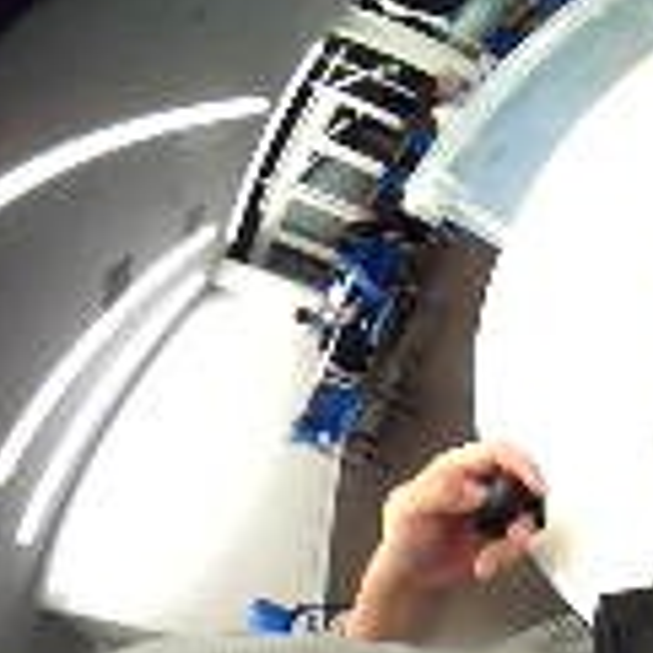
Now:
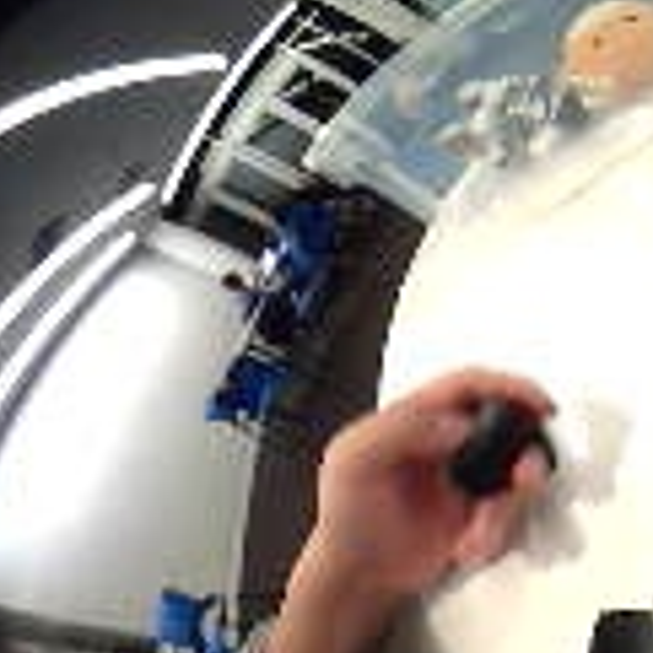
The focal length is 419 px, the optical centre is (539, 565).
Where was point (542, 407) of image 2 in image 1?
moved
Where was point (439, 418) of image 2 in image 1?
moved
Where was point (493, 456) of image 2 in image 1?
moved
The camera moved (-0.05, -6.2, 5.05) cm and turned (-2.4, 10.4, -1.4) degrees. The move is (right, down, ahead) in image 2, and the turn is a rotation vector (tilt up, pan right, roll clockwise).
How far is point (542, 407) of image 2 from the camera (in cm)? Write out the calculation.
Match in image 1: it moved, so can't triangulate
Depth ≈ 21.0 cm
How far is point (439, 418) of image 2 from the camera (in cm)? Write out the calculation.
Match in image 1: it moved, so can't triangulate
Depth ≈ 20.5 cm
